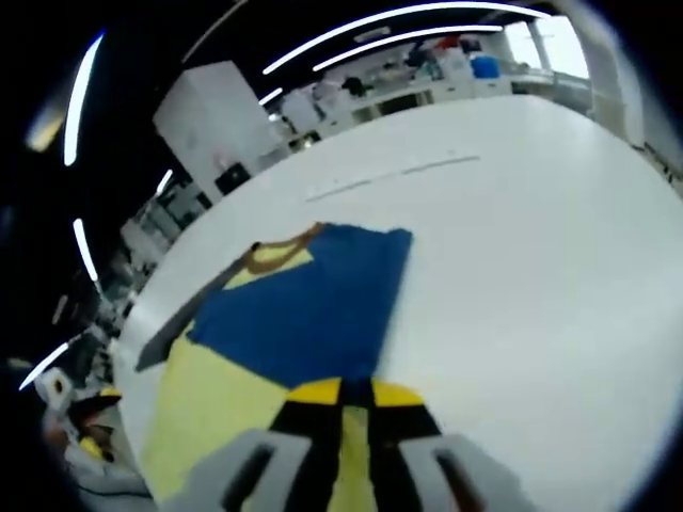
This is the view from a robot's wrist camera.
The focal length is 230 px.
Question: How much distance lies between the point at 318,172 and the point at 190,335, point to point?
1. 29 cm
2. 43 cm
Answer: 2

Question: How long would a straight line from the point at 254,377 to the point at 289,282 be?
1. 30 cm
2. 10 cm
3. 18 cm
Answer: 2

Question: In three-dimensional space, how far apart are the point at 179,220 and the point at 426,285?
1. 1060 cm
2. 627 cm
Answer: 2

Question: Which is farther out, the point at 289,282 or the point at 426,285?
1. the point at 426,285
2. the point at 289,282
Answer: 2

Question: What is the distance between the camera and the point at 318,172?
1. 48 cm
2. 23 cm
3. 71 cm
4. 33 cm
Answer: 1

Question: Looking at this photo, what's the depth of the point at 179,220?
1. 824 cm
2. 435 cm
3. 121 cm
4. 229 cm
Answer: 2

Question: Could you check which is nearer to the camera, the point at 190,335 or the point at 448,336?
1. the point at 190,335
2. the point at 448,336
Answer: 2

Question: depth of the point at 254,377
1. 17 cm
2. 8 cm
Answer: 1

